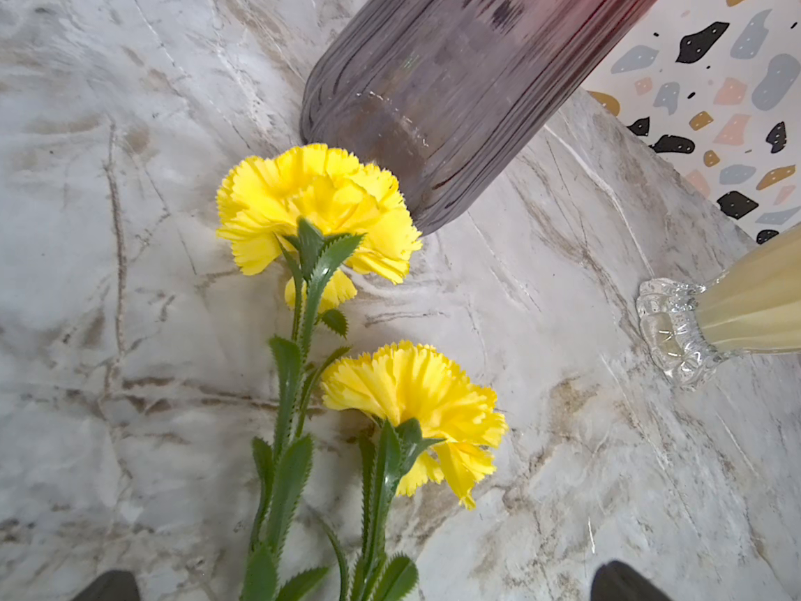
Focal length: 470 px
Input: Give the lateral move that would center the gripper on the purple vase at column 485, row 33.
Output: 44 mm right, roughly.
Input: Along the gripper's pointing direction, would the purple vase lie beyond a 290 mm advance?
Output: Nope
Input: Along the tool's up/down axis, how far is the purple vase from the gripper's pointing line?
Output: 99 mm up in the wrist view.
